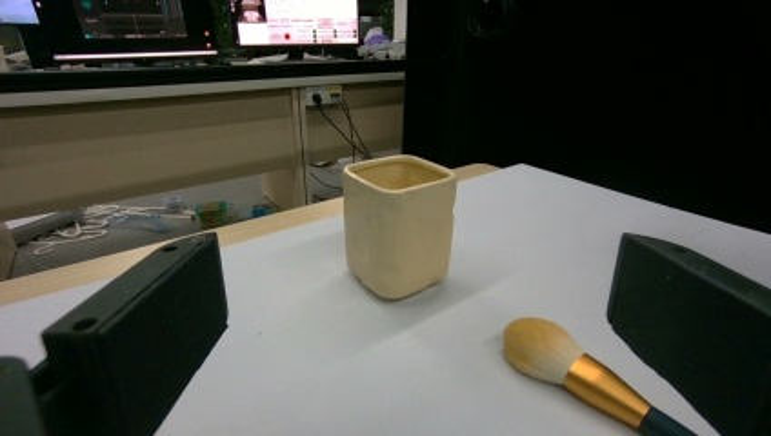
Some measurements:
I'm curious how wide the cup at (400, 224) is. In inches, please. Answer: approximately 3.9 inches
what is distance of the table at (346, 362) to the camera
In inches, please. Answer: approximately 11.5 inches
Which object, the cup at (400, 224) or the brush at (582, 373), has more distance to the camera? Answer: the cup
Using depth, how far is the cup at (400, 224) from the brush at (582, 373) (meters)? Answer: approximately 0.162 meters
